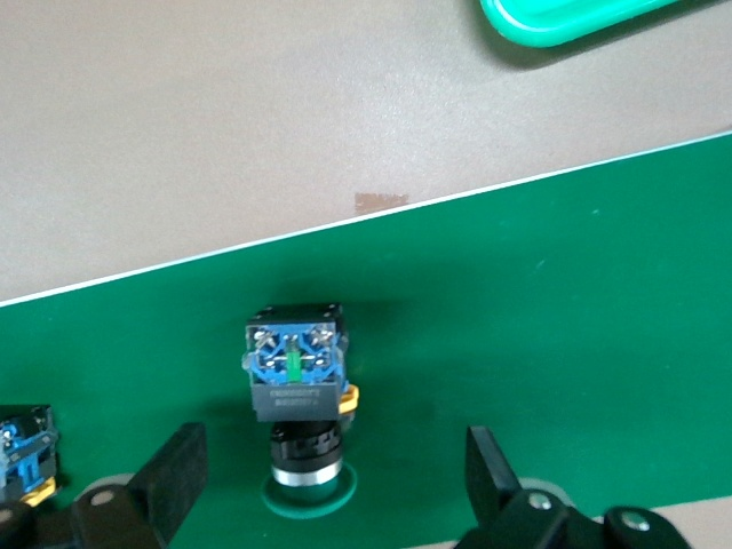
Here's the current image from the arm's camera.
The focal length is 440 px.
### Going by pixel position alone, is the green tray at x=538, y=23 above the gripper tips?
Yes

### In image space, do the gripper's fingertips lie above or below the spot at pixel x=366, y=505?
Above

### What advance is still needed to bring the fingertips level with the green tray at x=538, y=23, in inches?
2.4 inches

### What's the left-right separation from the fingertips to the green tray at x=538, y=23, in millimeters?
Right: 90 millimeters

